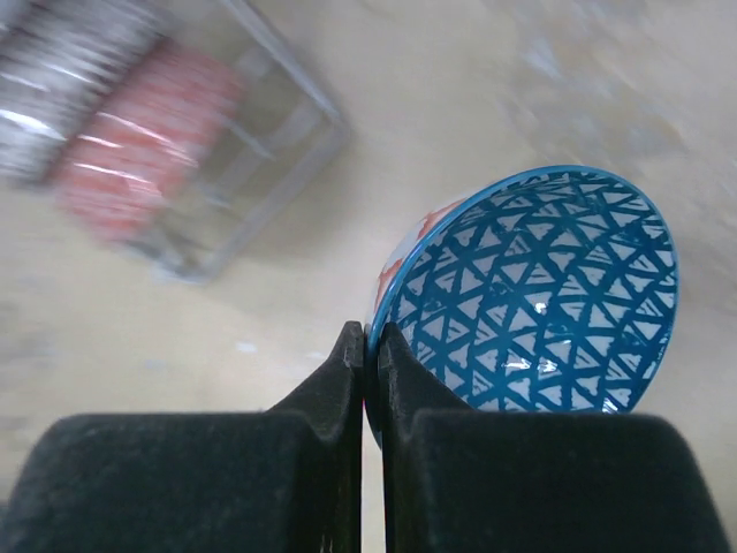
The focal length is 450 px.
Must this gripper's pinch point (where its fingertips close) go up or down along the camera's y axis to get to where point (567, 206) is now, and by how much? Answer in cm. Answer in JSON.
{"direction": "up", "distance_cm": 4.4}

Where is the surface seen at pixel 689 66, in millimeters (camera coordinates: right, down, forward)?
(172, -119, 246)

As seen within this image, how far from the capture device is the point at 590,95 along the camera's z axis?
25.9 cm

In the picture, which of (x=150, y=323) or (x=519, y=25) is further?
(x=150, y=323)

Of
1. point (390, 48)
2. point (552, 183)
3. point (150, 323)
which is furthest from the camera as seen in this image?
point (150, 323)

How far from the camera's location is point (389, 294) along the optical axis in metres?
0.125

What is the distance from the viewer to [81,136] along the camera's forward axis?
0.182 metres

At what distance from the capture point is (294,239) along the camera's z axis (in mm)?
311

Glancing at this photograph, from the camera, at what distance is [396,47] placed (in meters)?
0.286

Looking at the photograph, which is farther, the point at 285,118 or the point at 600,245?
the point at 285,118

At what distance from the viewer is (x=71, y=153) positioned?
7.31 inches

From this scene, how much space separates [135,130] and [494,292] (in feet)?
0.533

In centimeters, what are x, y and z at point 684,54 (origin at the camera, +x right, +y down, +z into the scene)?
(17.0, -12.6, 24.6)

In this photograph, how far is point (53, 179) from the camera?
194 millimetres

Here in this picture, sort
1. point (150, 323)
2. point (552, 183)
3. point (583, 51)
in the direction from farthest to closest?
point (150, 323) → point (583, 51) → point (552, 183)

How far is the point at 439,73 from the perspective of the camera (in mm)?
280

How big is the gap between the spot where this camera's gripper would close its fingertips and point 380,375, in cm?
5.1

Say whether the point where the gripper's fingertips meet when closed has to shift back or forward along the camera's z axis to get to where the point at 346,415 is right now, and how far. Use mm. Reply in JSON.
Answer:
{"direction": "back", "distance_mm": 75}

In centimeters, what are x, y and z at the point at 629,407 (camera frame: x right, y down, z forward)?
(9.7, 4.8, 17.2)

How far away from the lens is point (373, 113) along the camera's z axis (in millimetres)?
292

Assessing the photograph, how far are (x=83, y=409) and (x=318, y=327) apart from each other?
0.729ft

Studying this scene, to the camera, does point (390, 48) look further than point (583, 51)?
Yes

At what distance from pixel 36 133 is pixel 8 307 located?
28.9 centimetres

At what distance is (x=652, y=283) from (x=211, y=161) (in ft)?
0.929

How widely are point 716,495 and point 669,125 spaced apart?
0.209 meters

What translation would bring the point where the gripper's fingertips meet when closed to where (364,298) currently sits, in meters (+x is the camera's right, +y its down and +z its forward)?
(-0.007, -0.005, 0.149)

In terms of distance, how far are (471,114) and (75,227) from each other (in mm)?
319
